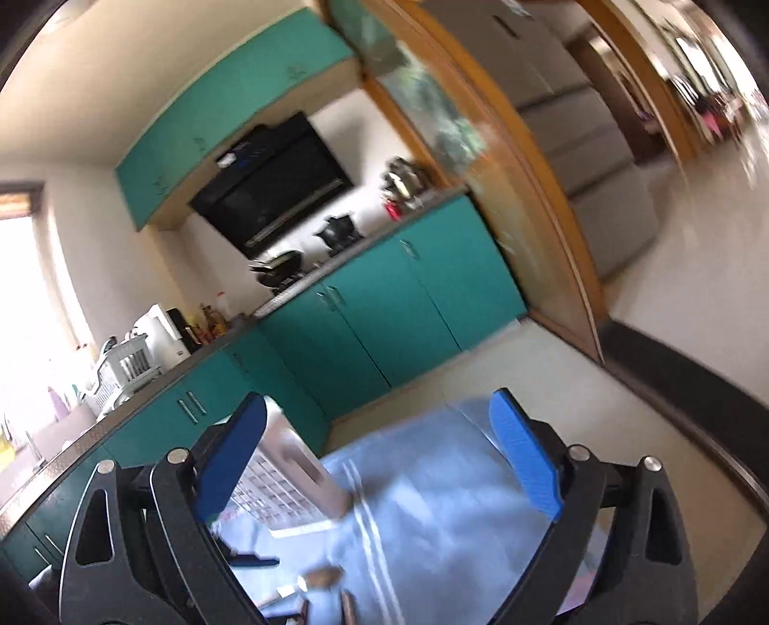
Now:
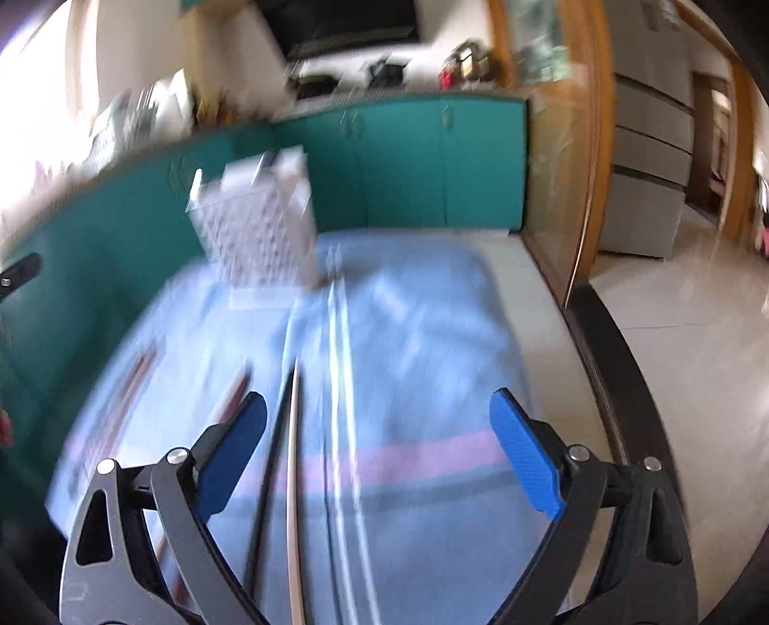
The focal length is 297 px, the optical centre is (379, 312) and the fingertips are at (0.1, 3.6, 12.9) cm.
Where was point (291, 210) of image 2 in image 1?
[287, 450]
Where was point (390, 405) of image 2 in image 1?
[436, 609]
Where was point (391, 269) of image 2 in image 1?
[405, 468]
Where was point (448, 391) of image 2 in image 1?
[489, 579]
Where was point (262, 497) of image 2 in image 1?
out of view
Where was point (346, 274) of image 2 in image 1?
[365, 492]
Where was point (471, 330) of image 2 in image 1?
[497, 507]
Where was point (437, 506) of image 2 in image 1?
out of view
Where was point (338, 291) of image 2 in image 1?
[363, 512]
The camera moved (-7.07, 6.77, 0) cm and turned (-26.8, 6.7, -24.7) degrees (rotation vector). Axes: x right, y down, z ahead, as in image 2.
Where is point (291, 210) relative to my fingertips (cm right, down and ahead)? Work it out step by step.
Match in image 1: (287, 450)
Lens distortion: too large to triangulate
Depth: about 29.5 cm
Right of the camera: about -9.4 cm
Down from the camera: about -10.9 cm
Offset = (right, down, depth) - fingertips = (-9.4, -10.9, 29.5) - (0.1, 3.6, 12.9) = (-9.5, -14.5, 16.6) cm
Would closing now pinch that exact spot? no
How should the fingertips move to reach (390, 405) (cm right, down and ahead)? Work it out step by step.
Match in image 1: (436, 609)
Lens distortion: too large to triangulate
Depth: about 22.9 cm
Right of the camera: about 0.9 cm
Down from the camera: about 7.4 cm
Offset = (right, down, depth) - fingertips = (0.9, 7.4, 22.9) - (0.1, 3.6, 12.9) = (0.8, 3.8, 10.0) cm
Would closing now pinch that exact spot? no
